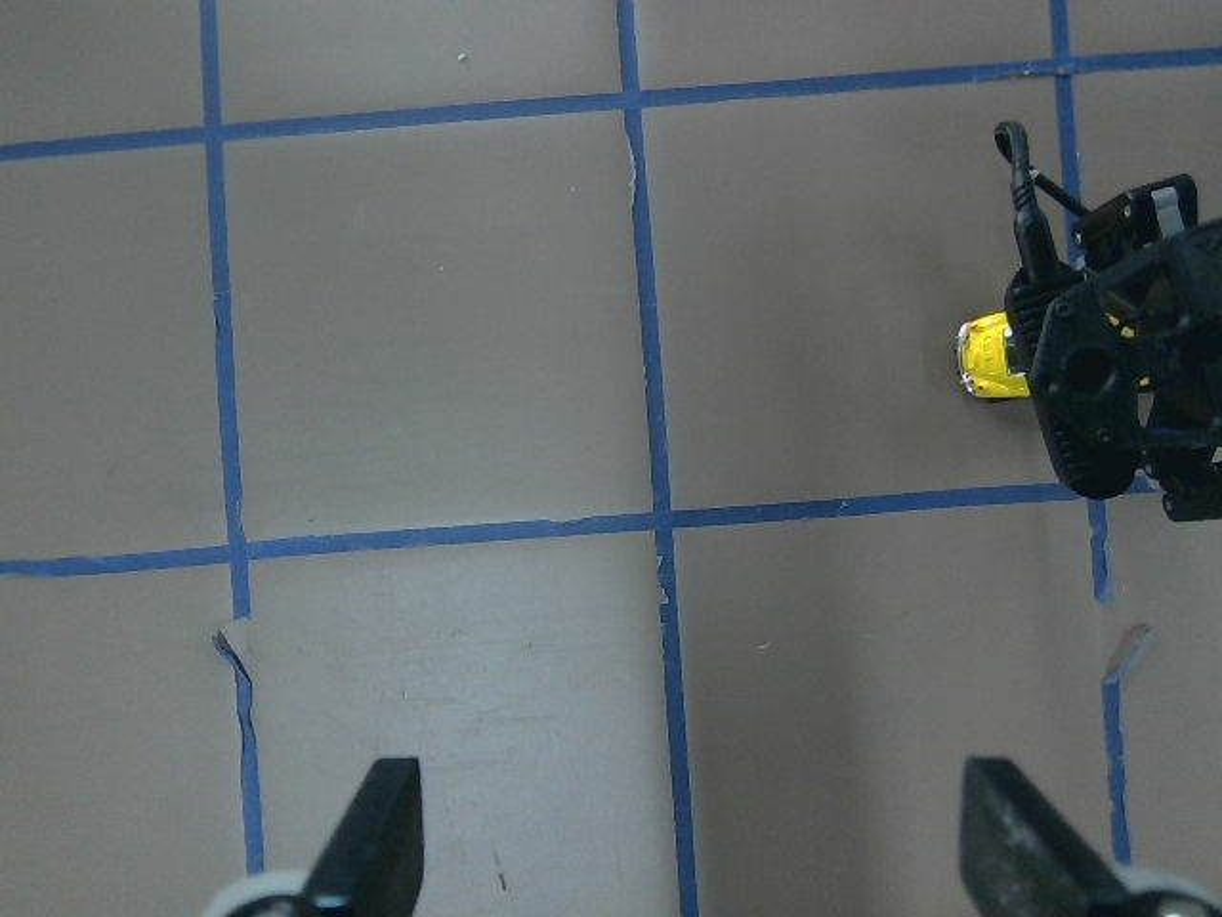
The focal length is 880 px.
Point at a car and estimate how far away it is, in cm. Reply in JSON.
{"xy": [990, 371], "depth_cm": 47.4}
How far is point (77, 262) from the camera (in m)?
0.51
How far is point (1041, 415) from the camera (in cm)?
32.1
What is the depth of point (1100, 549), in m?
0.49
